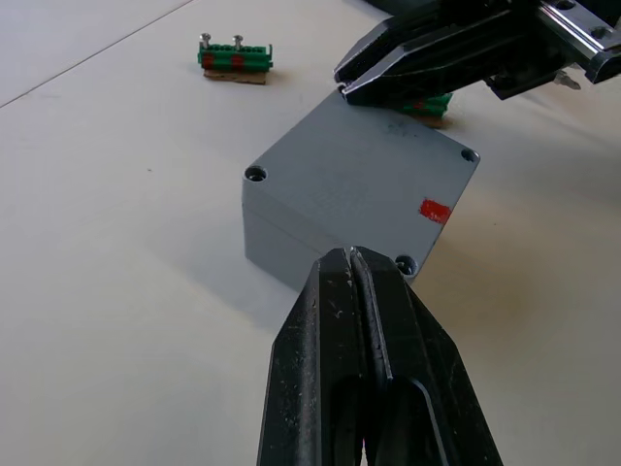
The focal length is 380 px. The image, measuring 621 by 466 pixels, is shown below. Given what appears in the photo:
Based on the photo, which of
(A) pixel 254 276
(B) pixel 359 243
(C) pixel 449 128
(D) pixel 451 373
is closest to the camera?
(D) pixel 451 373

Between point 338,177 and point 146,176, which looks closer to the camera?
point 338,177

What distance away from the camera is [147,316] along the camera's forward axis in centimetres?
16.5

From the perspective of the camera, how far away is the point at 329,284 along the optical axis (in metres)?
0.072

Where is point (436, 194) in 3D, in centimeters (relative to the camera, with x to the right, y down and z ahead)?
(4.8, -1.4, 14.6)

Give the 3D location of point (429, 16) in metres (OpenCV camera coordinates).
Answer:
(0.052, -0.095, 0.166)

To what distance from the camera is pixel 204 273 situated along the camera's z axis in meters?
0.180

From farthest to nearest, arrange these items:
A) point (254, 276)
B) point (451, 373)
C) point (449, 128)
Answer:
point (449, 128)
point (254, 276)
point (451, 373)

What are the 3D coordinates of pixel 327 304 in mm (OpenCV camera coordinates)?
(3, 13, 68)

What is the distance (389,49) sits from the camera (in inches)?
6.70

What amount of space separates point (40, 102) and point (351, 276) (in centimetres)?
23.5

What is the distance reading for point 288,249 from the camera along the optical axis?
153 mm

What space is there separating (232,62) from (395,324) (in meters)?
0.232

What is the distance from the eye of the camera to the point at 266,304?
177mm

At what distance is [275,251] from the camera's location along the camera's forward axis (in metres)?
0.161

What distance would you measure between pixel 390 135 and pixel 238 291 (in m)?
0.097

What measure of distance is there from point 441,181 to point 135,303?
14.0 cm

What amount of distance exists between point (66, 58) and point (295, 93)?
5.86 inches

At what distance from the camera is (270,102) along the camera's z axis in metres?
0.252

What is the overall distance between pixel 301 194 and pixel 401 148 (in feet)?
0.163

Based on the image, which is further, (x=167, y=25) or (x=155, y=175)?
(x=167, y=25)

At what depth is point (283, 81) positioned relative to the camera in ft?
0.869

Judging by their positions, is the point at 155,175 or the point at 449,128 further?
the point at 449,128
